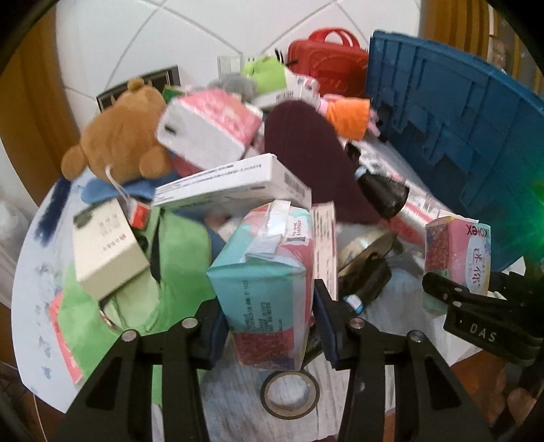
[INFO] closer to viewer the spot at x=415, y=301 vs the spot at x=264, y=375: The spot at x=264, y=375.
[INFO] closer to viewer the spot at x=389, y=173 vs the spot at x=193, y=119: The spot at x=193, y=119.
[INFO] the spot at x=120, y=308 depth: 6.3 inches.
